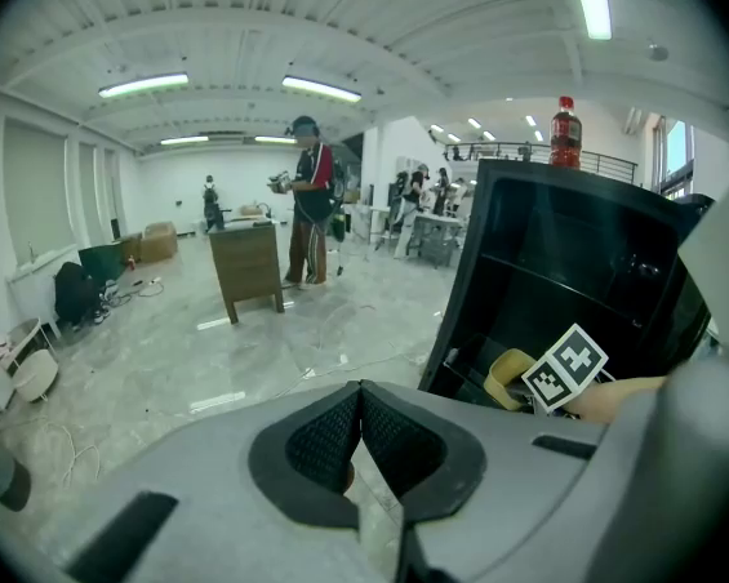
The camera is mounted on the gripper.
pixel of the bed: no bed in this image
the surface at <418, 228> ↔ the surface at <382, 315> distance: 2.14 m
depth to the surface at <247, 244>: 1.18 m
wooden cabinet position in the image: <243, 270>
